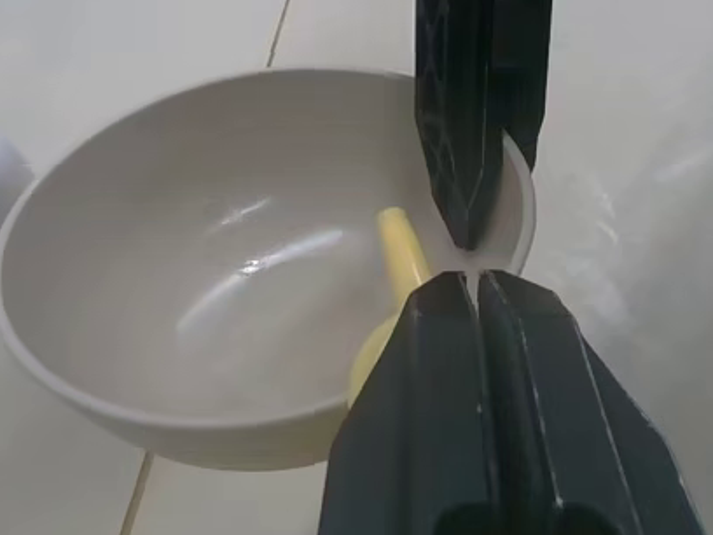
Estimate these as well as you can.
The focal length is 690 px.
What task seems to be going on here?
Handling a bowl and a yellow spout-like object, perhaps to pour
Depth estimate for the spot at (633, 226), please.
14.2 inches
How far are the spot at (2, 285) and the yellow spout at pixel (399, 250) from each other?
3.6 inches
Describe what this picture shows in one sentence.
Black gripper fingers and a yellow object with a narrow tip are at the edge of an empty, light grey bowl on a pale surface with thin seams.
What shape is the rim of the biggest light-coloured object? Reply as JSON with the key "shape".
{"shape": "round"}
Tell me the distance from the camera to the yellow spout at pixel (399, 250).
6.5 inches
